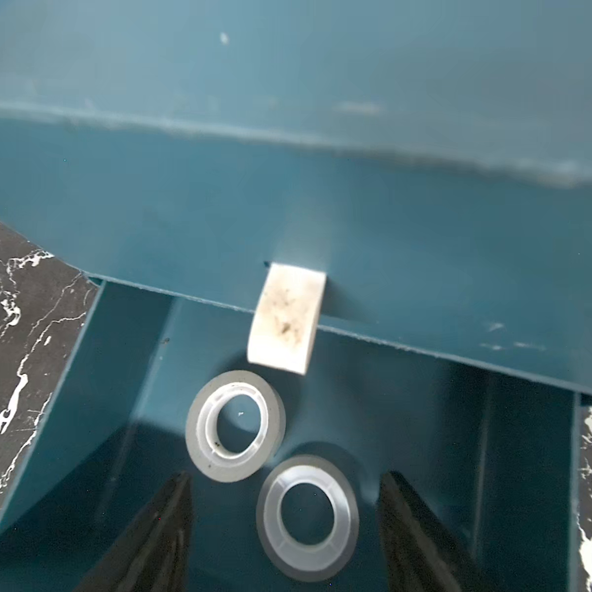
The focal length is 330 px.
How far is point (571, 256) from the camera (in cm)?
4.9
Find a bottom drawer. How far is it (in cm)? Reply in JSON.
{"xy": [475, 432], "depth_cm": 16.1}
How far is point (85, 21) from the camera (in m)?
0.065
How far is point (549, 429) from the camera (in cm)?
11.5
